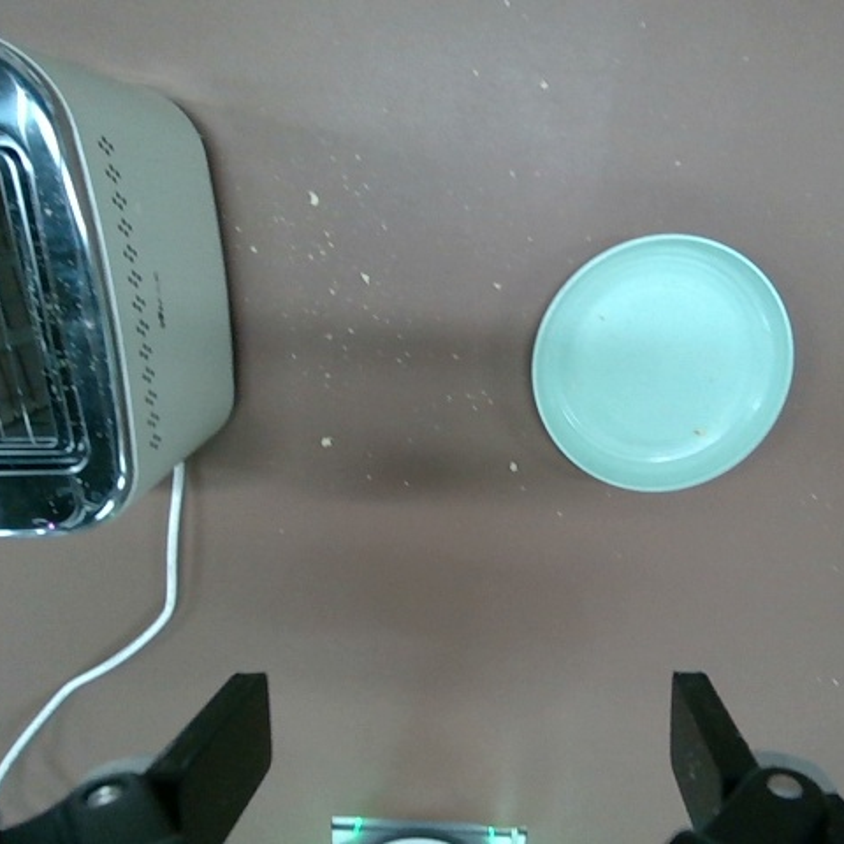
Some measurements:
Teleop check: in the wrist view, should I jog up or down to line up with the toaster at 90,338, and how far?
Just 9.2 centimetres up.
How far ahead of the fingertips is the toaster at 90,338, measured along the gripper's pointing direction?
Something like 17.9 centimetres.
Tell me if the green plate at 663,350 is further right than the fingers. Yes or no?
yes
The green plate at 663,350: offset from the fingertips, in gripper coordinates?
Using the gripper's own axes, the move from the fingertips to the green plate at 663,350 is 12.5 centimetres right, 9.1 centimetres up and 37.6 centimetres forward.
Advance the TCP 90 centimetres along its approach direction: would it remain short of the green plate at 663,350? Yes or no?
no
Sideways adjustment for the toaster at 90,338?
20.1 centimetres left to line up with the toaster at 90,338.
